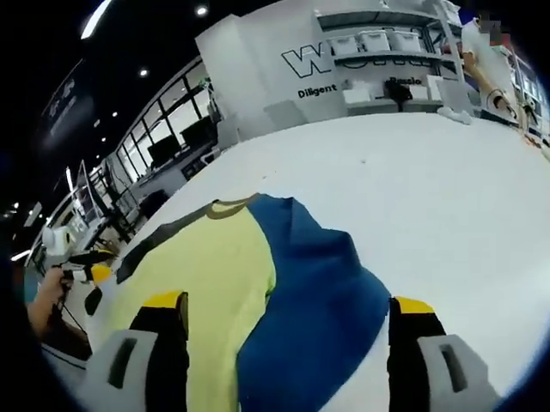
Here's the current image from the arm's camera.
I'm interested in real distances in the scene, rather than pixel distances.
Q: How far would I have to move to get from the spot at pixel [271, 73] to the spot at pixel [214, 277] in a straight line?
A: 228.9 centimetres
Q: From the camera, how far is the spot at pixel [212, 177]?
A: 51.9 centimetres
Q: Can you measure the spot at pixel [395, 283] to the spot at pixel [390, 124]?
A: 61.5 centimetres
